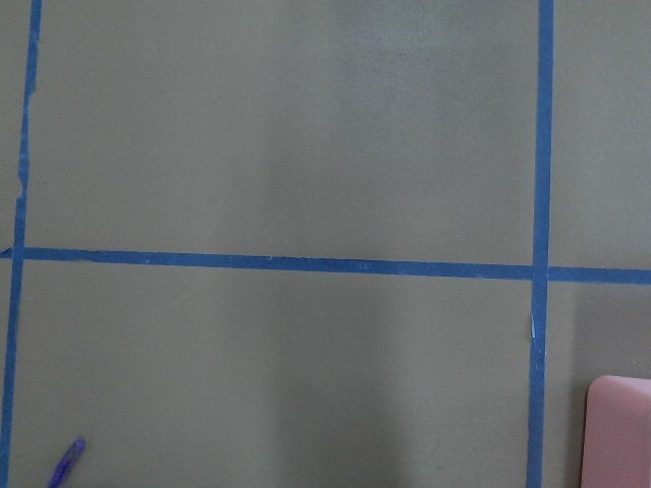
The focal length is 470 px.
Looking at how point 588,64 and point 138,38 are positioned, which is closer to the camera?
point 588,64

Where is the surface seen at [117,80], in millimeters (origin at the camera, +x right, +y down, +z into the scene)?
(-168, -130, 378)

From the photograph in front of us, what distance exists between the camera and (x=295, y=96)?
356 millimetres

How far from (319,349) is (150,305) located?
5.40 inches

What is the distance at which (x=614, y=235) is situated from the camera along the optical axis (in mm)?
320

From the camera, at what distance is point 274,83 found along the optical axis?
35.9cm

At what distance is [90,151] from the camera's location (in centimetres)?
37.8

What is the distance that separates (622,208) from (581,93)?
0.279ft

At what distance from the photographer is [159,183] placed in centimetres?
36.9

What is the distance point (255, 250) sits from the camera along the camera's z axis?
0.356 m

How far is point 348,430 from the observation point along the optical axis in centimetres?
34.0

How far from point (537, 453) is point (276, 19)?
368mm

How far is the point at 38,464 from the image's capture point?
37.2 cm

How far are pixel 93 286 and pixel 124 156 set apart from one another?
10.6 cm

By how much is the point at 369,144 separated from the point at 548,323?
0.584 ft

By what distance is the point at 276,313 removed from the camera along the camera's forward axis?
13.84 inches

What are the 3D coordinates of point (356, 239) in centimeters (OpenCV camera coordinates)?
(2.2, -0.2, 34.5)

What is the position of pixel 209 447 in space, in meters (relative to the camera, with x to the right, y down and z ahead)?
(-0.089, 0.155, 0.354)

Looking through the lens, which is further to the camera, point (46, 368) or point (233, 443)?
point (46, 368)

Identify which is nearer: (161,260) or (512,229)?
(512,229)

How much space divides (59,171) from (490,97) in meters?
0.340
